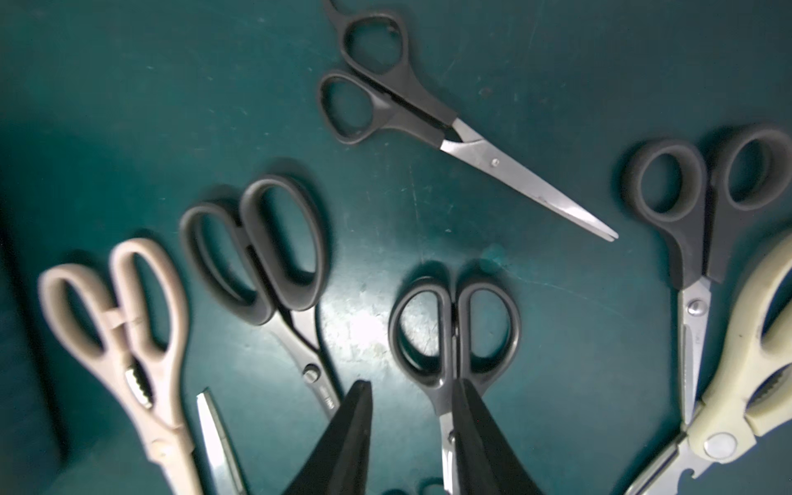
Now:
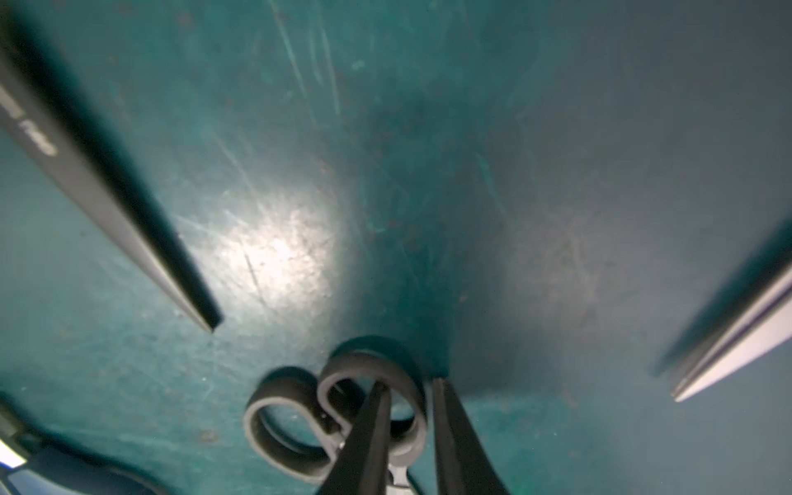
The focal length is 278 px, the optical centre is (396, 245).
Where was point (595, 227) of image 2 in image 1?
[534, 451]
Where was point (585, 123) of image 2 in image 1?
[522, 412]
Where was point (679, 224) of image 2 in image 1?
[575, 453]
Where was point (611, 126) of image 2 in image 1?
[534, 414]
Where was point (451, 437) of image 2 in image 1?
on the gripper
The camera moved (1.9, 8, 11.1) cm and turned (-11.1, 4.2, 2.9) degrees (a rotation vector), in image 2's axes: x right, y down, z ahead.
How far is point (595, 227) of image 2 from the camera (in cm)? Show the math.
In image 1: (534, 451)
Lens distortion: small, but non-square pixels can throw off triangulation
Depth by eye ≈ 7.5 cm
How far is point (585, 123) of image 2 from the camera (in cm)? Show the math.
In image 1: (522, 412)
Lens distortion: small, but non-square pixels can throw off triangulation
Depth by eye ≈ 6.5 cm
